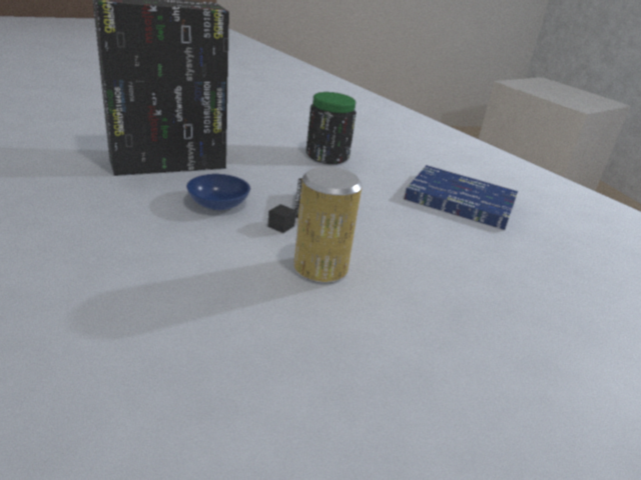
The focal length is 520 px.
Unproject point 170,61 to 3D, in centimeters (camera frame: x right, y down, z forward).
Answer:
(-20.4, -24.5, 72.7)

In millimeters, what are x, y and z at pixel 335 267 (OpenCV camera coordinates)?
(17, 31, 591)

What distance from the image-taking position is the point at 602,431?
453 mm

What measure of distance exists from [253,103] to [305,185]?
664 millimetres

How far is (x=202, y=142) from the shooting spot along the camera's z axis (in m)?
0.805

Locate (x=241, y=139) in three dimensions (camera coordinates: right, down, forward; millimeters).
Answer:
(-143, -185, 963)

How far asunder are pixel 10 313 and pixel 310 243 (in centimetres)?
29.6

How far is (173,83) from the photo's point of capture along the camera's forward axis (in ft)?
2.439

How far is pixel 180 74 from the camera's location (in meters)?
0.741

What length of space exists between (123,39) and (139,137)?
134mm

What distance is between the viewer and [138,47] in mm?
702

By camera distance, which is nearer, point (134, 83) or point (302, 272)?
point (302, 272)

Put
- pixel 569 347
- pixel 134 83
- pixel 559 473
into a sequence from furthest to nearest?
pixel 134 83 > pixel 569 347 > pixel 559 473

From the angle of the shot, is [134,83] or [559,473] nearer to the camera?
[559,473]

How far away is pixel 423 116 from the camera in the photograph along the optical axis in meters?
1.233

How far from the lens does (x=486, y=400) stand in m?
0.472

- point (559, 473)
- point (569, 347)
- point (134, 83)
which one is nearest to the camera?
point (559, 473)

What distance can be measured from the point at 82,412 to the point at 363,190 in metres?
0.531

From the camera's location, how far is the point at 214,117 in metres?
0.793

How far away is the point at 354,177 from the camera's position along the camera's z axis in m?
0.572

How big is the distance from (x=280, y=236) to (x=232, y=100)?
57.8cm

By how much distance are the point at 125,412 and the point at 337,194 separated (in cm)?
27.8
